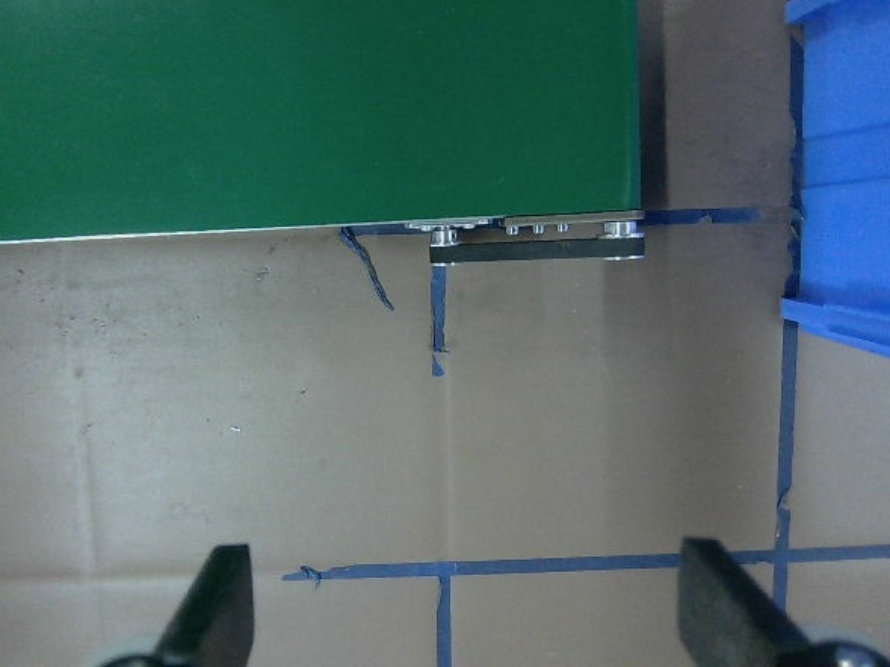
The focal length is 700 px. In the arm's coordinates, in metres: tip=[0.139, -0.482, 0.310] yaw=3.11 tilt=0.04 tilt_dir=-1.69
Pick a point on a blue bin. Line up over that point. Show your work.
Blue bin: pixel (840, 303)
Spot straight below the gripper: (428, 366)
Error right in the picture: about 0.244 m
Error up in the picture: about 0.042 m
Picture right, in the arm's axes = (cos(yaw), sin(yaw)) = (cos(3.11), sin(3.11)) = (-1.000, 0.032)
Picture up, in the arm's axes = (-sin(yaw), cos(yaw)) = (-0.032, -1.000)
Move = error right * picture right + error up * picture up = 0.244 * (-1.000, 0.032) + 0.042 * (-0.032, -1.000) = (-0.245, -0.034) m
Target = tip + move = (0.139, -0.482) + (-0.245, -0.034) = (-0.106, -0.516) m
Distance to move = sqrt((-0.245)^2 + (-0.034)^2) = 0.247 m
Lined up already (within 0.02 m)? 0.247 >= 0.02, so no
